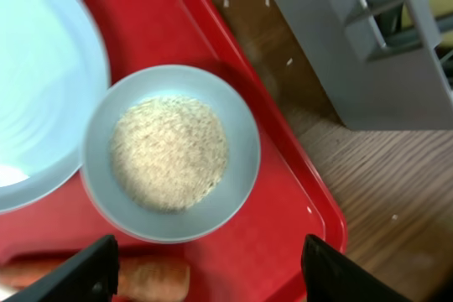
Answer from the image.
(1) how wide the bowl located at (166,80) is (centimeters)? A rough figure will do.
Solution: Probably around 12 cm.
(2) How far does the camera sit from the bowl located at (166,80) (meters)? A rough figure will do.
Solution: About 0.19 m.
